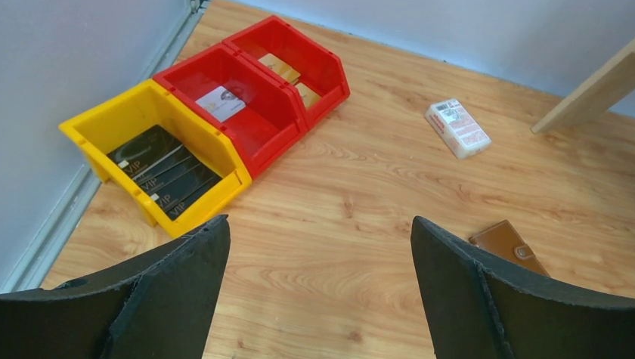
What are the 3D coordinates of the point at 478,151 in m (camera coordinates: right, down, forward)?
(0.295, -0.051, 0.589)

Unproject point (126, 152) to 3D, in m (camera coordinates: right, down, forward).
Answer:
(-0.252, -0.036, 0.433)

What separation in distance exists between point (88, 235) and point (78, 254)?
0.075ft

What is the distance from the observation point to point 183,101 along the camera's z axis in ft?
1.34

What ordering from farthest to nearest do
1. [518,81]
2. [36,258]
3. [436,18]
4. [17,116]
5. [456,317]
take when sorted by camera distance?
1. [518,81]
2. [436,18]
3. [36,258]
4. [17,116]
5. [456,317]

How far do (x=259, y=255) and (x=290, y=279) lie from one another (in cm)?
4.9

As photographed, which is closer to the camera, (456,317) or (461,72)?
(456,317)

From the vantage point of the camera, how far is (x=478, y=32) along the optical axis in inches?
27.01

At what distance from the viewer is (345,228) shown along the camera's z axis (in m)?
0.45

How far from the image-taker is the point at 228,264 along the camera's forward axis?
395 millimetres

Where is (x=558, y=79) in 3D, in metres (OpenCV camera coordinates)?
(0.562, -0.233, 0.747)

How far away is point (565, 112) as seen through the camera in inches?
23.98

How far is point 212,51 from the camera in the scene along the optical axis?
0.47 meters

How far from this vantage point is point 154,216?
34.1cm

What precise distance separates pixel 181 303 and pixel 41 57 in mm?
383

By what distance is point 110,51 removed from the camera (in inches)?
17.68

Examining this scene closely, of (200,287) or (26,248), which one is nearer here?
(200,287)

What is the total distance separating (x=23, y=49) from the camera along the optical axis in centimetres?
31.9

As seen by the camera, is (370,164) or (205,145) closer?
(205,145)

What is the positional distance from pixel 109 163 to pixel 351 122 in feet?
1.19

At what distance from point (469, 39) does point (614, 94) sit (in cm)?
29.0

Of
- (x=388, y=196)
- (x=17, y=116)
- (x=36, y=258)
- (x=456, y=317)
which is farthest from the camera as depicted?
(x=388, y=196)

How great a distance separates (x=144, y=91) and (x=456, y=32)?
621mm
